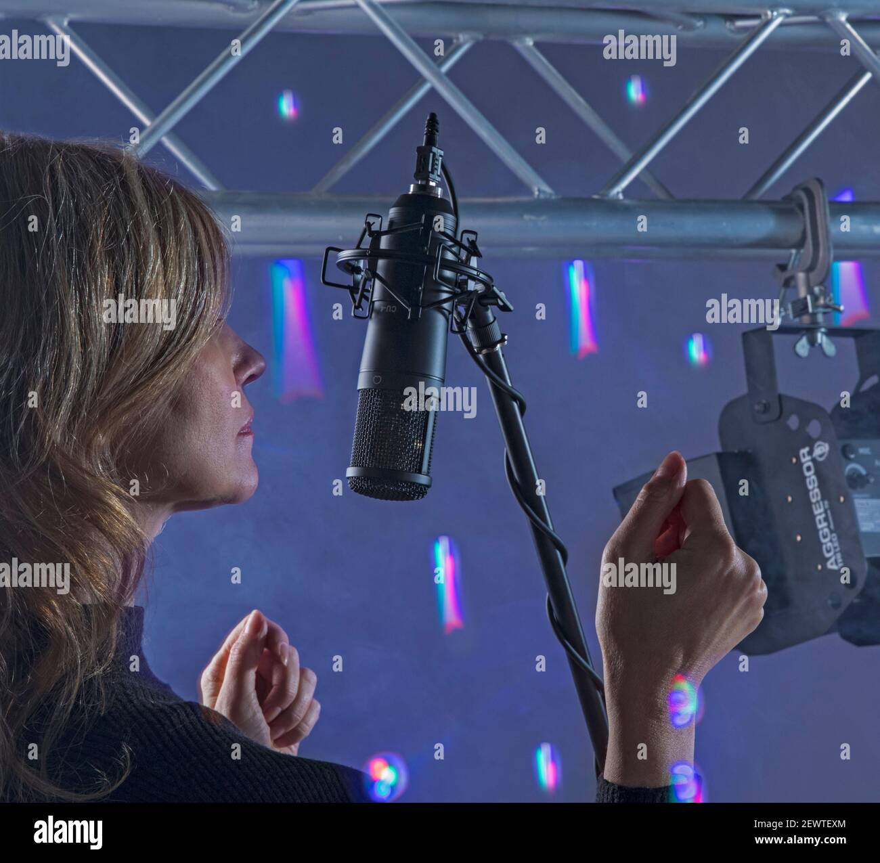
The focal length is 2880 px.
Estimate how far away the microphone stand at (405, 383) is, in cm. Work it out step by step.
Edges: (454, 190), (596, 774)
True size across the view ≈ 31.6 cm
Size in pixels = √((596 − 454)² + (774 − 190)²) = 601 px
Distance from the camera = focal length × true size / size in pixels = 2880 × 31.6 / 601 = 151.4 cm
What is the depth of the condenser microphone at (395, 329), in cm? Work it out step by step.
Edges: (431, 113), (411, 500)
True size across the view ≈ 19.9 cm
Size in pixels = √((431 − 411)² + (500 − 113)²) = 388 px
Distance from the camera = focal length × true size / size in pixels = 2880 × 19.9 / 388 = 147.7 cm
